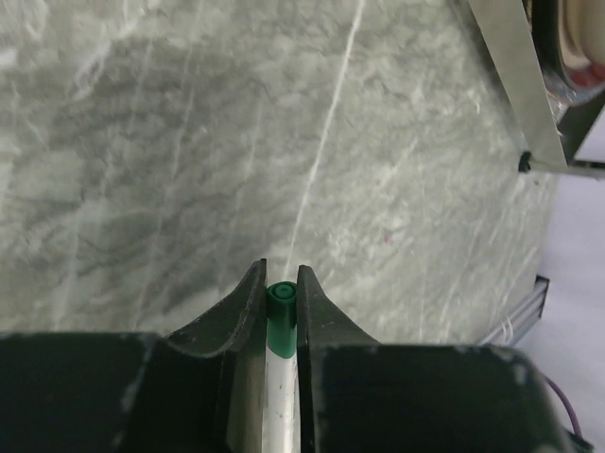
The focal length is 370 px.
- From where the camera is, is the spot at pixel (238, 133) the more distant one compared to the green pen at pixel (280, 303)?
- yes
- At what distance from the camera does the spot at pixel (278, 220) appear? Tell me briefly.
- Depth: 19.1 centimetres.
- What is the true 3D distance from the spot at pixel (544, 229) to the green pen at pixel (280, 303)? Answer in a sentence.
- I get 51.3 centimetres.
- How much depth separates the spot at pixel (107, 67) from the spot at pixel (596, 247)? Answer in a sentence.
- The spot at pixel (596, 247) sits 39.8 centimetres further back.
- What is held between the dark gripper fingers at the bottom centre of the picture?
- It is a marker or pen with a green end and a white body.
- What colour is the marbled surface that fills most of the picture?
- Grey with white streaks
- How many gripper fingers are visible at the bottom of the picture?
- Two
